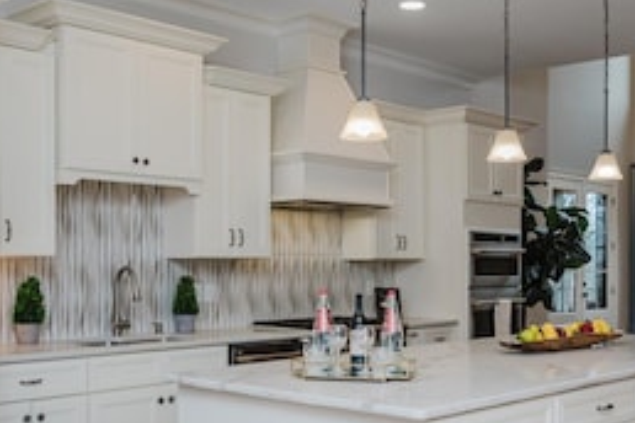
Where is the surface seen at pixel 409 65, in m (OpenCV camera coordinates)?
(0.71, -1.11, 7.06)

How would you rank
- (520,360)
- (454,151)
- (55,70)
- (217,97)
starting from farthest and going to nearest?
(454,151) → (217,97) → (55,70) → (520,360)

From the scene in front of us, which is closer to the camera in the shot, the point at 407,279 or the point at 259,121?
the point at 259,121

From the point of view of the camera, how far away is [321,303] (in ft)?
11.1

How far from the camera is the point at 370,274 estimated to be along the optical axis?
22.0 ft

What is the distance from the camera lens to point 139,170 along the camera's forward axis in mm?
4776

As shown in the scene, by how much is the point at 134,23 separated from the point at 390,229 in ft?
8.23

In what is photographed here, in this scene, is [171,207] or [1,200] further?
[171,207]

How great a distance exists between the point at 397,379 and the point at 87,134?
7.37 feet

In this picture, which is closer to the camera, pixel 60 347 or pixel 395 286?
pixel 60 347

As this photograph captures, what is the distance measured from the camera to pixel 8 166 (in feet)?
14.1

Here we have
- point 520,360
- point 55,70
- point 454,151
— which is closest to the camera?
point 520,360

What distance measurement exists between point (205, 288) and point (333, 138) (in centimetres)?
121

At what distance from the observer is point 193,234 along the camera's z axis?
5157mm

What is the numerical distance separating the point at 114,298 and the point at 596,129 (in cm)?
776

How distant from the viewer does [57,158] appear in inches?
176

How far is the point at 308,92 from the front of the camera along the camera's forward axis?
5684 millimetres

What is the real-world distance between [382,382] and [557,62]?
185 inches

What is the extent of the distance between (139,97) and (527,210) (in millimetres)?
3961

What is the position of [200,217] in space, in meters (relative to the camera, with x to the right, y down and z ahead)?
(-0.65, 0.04, 5.17)

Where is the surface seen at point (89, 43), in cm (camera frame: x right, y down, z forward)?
(-111, -81, 458)

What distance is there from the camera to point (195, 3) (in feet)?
18.1

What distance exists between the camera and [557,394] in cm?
309
